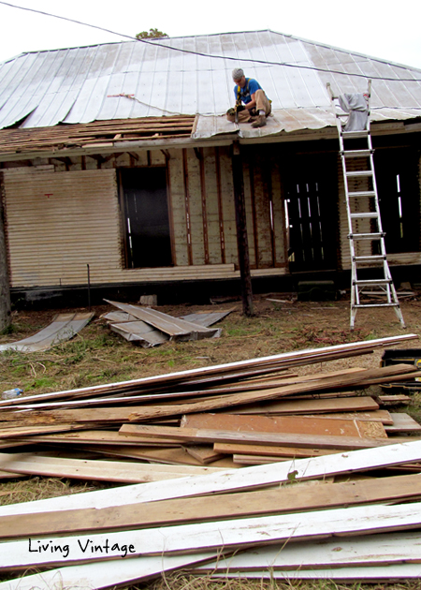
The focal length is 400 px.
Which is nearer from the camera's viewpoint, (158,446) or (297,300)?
(158,446)

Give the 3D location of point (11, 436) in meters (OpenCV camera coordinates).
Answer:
(-1.33, 0.95, 2.69)

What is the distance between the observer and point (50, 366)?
533cm

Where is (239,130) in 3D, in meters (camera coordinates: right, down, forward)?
(0.46, -2.62, 6.40)

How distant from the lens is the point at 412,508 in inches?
74.4

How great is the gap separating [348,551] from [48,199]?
9.74 meters

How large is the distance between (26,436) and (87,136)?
20.6 ft

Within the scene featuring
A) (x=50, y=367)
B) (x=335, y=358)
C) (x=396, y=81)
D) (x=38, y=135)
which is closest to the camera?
(x=335, y=358)

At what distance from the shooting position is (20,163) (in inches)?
379

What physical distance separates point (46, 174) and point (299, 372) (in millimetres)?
8081

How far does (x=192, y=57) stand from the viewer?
37.9ft

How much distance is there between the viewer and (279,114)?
758 centimetres

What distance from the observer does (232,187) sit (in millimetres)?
9477

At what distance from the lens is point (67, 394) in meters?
3.26

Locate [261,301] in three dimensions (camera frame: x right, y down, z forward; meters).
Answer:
(1.13, 0.13, 8.89)

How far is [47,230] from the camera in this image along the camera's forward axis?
9.73 metres

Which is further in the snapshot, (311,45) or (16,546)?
(311,45)

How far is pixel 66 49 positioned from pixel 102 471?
13783 millimetres

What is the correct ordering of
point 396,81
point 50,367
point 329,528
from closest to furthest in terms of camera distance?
point 329,528, point 50,367, point 396,81

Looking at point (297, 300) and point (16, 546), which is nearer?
point (16, 546)

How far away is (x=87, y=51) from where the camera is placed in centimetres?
1223

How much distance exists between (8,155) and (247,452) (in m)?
7.06

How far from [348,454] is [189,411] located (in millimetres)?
1113
